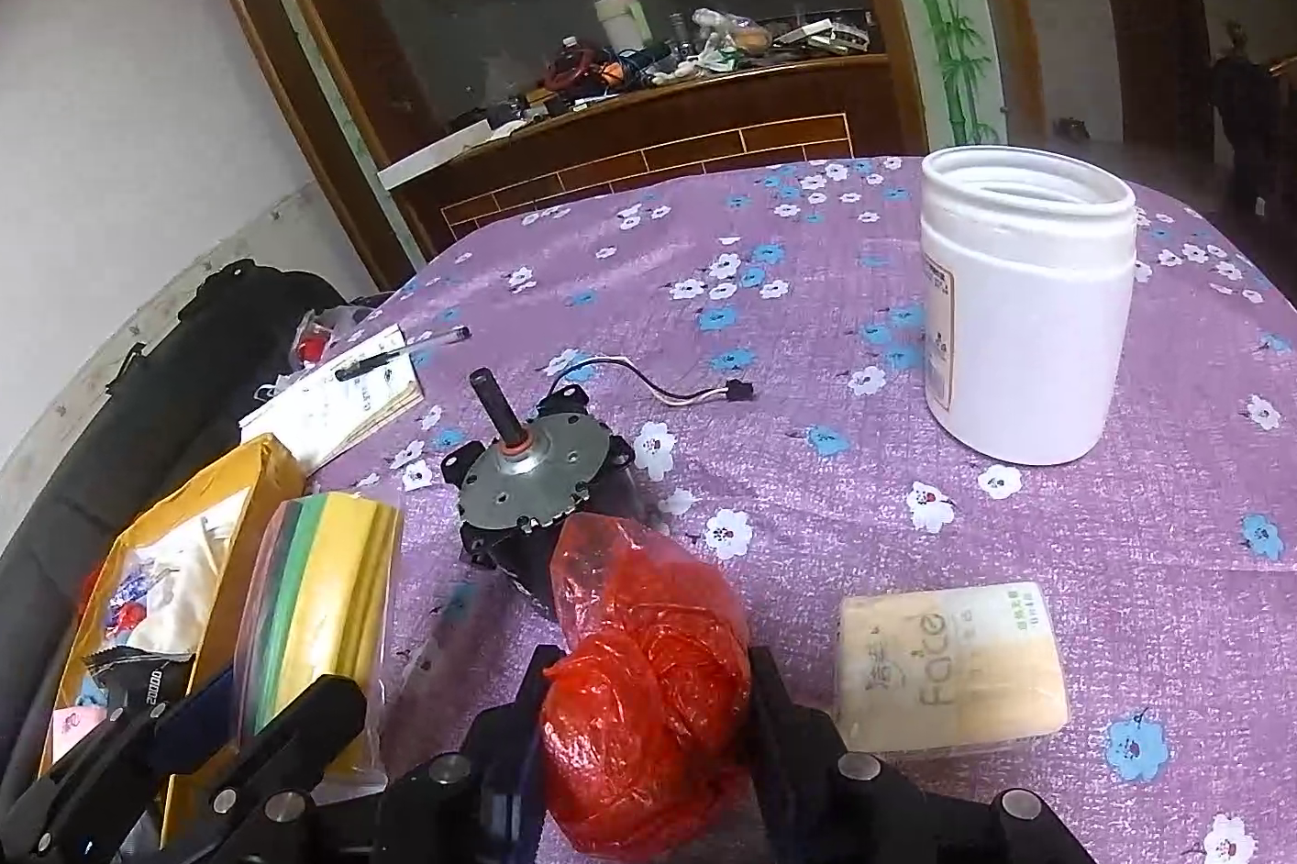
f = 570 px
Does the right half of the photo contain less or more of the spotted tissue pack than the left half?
More
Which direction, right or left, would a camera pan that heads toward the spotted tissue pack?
Right
